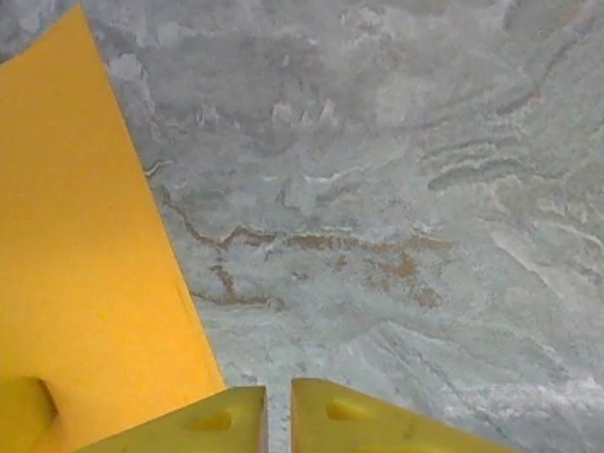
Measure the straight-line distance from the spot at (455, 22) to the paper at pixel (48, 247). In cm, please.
14.2cm

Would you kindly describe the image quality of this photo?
The photo is somewhat soft and grainy, though the main shapes are still clear.

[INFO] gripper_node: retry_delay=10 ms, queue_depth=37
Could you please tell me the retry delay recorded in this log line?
The recorded retry delay is 10 ms.

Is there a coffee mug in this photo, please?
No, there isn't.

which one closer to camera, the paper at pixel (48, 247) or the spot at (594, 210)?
the spot at (594, 210)

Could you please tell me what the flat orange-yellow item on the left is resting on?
It is resting on a grey, stone-patterned surface with brown streaks.

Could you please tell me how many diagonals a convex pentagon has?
Five diagonals.

